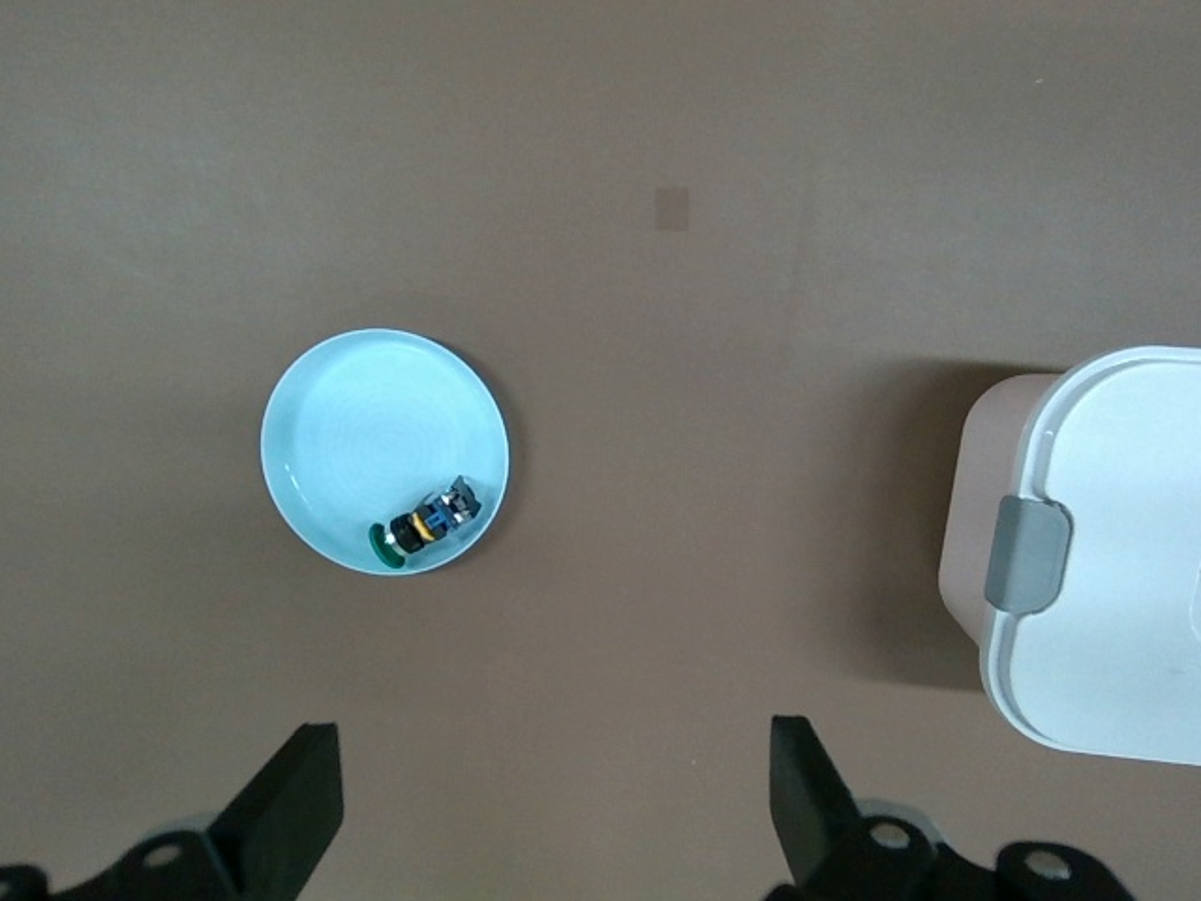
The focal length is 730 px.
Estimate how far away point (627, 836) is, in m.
0.604
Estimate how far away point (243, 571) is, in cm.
57.3
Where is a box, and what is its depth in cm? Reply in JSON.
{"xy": [1109, 543], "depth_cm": 38.5}
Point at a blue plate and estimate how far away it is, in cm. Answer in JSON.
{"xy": [368, 425], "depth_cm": 54.7}
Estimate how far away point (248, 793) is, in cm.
12.1
